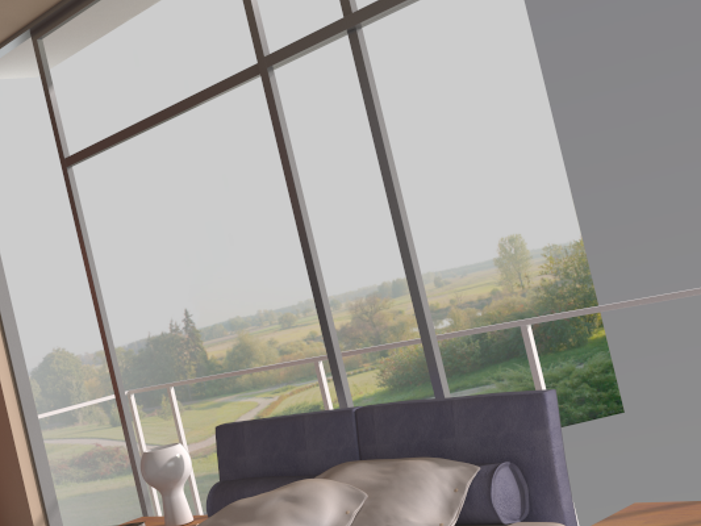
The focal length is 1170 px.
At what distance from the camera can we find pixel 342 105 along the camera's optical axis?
24144mm

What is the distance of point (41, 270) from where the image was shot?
23.4 metres

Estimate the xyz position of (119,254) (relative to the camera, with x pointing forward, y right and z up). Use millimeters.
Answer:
(23530, -4725, 178)

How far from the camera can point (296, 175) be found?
4926 millimetres

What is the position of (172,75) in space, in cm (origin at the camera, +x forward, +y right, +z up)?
(2381, -364, 385)

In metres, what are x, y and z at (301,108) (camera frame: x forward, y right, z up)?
(24.05, -1.01, 3.17)

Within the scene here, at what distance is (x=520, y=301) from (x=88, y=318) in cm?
883

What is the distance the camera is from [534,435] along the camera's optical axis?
371 cm

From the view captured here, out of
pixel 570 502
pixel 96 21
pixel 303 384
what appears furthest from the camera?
pixel 303 384

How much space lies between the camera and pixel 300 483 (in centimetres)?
392

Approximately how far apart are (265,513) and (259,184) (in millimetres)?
20275

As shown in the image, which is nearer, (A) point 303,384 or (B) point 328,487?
(B) point 328,487

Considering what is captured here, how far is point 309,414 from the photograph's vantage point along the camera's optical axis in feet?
14.6

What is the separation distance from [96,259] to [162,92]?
369 cm

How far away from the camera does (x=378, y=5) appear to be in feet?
14.6

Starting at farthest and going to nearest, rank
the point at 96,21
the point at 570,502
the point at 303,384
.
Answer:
1. the point at 303,384
2. the point at 96,21
3. the point at 570,502

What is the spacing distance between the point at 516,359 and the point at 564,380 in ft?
3.53

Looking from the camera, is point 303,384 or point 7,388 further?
point 303,384

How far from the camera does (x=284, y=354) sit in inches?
936

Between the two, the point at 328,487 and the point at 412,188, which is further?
the point at 412,188

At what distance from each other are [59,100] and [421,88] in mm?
7431

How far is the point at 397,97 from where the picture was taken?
24263 mm

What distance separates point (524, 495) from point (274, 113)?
2.02 meters
